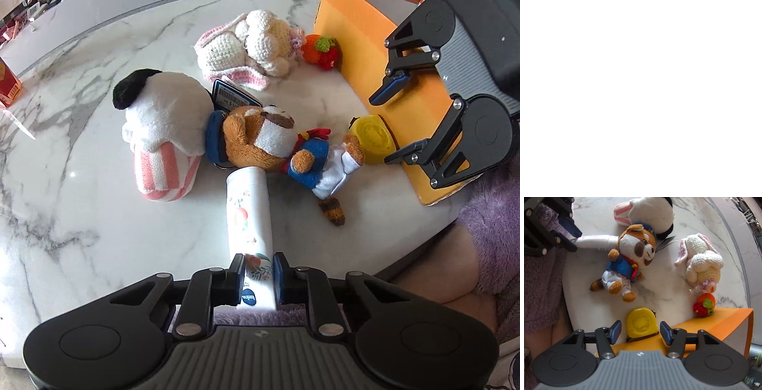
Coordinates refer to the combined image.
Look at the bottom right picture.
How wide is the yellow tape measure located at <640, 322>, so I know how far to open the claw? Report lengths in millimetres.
47 millimetres
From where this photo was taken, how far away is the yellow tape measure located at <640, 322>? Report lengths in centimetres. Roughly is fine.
16 centimetres
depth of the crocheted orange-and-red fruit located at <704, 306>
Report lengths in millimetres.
171 millimetres
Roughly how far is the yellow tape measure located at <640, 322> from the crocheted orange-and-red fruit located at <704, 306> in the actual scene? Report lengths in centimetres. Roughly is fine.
11 centimetres
